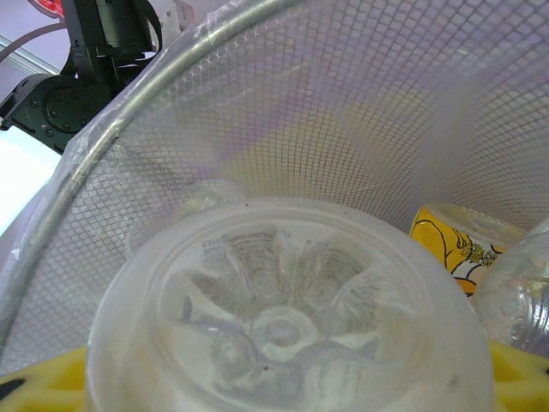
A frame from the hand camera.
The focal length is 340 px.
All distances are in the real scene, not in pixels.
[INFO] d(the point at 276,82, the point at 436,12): 6.3 centimeters.
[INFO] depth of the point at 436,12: 10.4 centimeters.
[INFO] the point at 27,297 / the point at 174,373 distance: 12.4 centimeters.
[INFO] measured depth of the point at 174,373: 6.4 centimeters.
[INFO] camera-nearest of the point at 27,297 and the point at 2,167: The point at 27,297.
